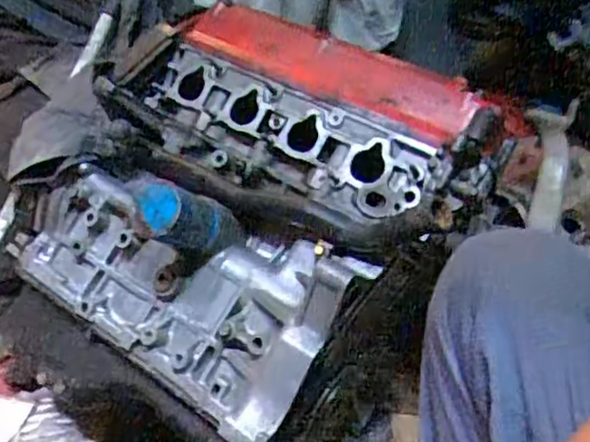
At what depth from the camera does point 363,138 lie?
745 mm

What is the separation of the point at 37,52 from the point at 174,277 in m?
0.601

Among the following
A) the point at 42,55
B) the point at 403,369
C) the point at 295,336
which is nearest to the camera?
the point at 295,336

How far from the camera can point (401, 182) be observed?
712mm

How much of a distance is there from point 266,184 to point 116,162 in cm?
19.7

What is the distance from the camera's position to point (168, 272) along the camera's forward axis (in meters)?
0.764

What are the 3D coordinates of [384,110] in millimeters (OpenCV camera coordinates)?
(105, -130, 739)

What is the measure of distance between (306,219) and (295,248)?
0.154 ft

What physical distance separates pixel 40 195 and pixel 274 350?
384 millimetres

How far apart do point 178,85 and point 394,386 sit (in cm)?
51.8

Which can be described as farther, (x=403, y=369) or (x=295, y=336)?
(x=403, y=369)

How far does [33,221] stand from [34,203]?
0.025 m

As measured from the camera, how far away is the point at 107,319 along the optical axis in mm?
770

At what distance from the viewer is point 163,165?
825 mm

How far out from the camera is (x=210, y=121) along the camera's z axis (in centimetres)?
82.2

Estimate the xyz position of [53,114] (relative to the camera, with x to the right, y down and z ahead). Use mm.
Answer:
(-301, -133, 794)

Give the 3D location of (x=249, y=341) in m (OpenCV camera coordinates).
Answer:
(-0.049, 0.131, 0.693)

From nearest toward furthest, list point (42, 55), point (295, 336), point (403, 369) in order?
point (295, 336), point (403, 369), point (42, 55)

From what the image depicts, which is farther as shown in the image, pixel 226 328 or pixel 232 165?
pixel 232 165

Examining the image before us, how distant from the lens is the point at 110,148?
2.654 feet

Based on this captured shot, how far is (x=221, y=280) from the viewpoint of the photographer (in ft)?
2.433

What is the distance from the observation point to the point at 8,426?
917 millimetres
